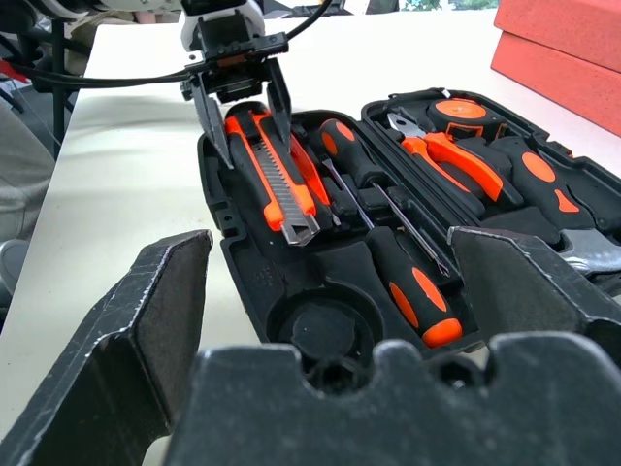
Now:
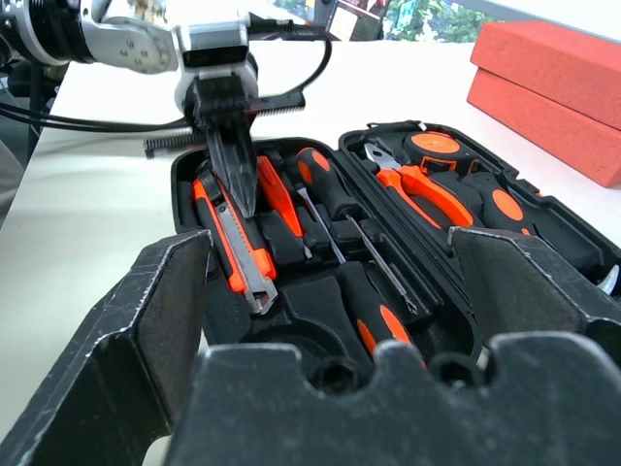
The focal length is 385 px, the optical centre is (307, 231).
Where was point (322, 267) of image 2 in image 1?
[351, 234]
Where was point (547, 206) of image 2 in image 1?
[581, 167]
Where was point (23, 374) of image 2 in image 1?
hidden
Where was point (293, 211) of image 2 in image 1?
[319, 180]
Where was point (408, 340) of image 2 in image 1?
[441, 302]
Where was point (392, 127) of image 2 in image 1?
[415, 96]
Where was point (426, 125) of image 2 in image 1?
[450, 92]
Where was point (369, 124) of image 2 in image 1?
[390, 95]
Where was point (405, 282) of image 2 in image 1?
[435, 246]
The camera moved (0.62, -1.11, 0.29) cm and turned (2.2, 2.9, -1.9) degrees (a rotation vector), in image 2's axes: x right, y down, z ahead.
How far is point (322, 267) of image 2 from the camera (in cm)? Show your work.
In image 1: (351, 234)
Lens distortion: small
Corrected for the turn = (351, 234) rotated by (-2.2, -2.9, 1.9) degrees = (331, 250)
Shift in y = 250 - 267 = -17 px
Pixels from centre = 250 - 231 = 19 px
Depth = (focal length * move down - pixels from centre * move ahead) / shift = (385 * (-1.11) - 19 * 0.29) / (-17) = (-427.35 - 5.51) / (-17) = -432.86 / (-17) = 25.5 cm
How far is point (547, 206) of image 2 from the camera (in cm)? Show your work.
In image 1: (581, 167)
Lens distortion: small
Corrected for the turn = (581, 167) rotated by (-2.2, -2.9, 1.9) degrees = (553, 192)
Shift in y = 192 - 206 = -14 px
Pixels from centre = 192 - 231 = -39 px
Depth = (focal length * move down - pixels from centre * move ahead) / shift = (385 * (-1.11) - (-39) * 0.29) / (-14) = (-427.35 - (-11.31)) / (-14) = -416.04 / (-14) = 29.7 cm
